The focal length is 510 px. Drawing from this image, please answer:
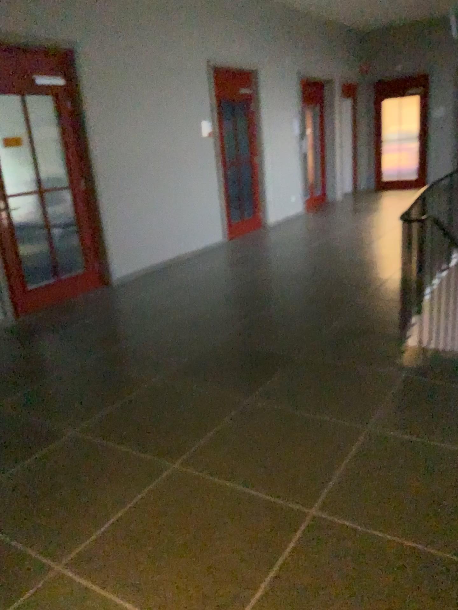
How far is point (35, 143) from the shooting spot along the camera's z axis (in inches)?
193

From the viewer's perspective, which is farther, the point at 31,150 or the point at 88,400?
the point at 31,150

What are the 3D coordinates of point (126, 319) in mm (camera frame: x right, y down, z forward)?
(-884, 183, 4480)

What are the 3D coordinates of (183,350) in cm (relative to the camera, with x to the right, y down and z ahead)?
(-32, 38, 371)

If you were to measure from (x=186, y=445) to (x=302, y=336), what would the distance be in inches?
60.6

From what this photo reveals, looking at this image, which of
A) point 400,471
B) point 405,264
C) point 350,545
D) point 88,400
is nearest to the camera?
point 350,545

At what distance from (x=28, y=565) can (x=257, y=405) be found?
138 centimetres

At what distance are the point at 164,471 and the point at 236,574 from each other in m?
0.68

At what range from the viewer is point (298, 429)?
2.59m

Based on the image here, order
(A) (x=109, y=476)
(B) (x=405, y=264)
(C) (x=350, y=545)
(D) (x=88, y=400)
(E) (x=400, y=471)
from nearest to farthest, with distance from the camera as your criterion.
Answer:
(C) (x=350, y=545) → (E) (x=400, y=471) → (A) (x=109, y=476) → (D) (x=88, y=400) → (B) (x=405, y=264)

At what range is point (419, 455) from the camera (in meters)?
2.28

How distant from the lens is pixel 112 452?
2514mm

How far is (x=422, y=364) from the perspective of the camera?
3.10 meters

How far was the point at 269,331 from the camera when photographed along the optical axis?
3.93 meters

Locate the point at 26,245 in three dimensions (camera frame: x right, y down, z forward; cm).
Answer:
(-190, -50, 484)

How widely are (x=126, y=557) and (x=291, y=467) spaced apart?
80 centimetres

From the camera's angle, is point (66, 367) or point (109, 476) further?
point (66, 367)

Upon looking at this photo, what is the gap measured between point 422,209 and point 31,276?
3.50 m

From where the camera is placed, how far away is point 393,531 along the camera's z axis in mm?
1868

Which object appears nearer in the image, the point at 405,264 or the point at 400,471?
the point at 400,471

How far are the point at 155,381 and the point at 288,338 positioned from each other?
3.49 feet

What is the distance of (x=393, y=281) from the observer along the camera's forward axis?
496 cm

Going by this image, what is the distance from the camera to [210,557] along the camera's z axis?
182cm
